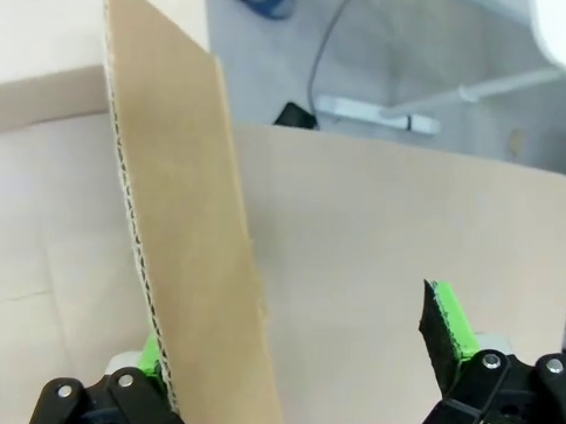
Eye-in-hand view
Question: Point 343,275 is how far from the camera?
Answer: approx. 33.4 centimeters

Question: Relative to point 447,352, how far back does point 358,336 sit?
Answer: approx. 22.5 centimeters

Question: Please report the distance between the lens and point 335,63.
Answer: approx. 118.5 centimeters

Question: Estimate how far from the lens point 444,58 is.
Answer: approx. 128.8 centimeters

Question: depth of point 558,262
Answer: approx. 39.3 centimeters

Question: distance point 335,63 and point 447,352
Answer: approx. 117.9 centimeters

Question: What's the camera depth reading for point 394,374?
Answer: approx. 34.2 centimeters

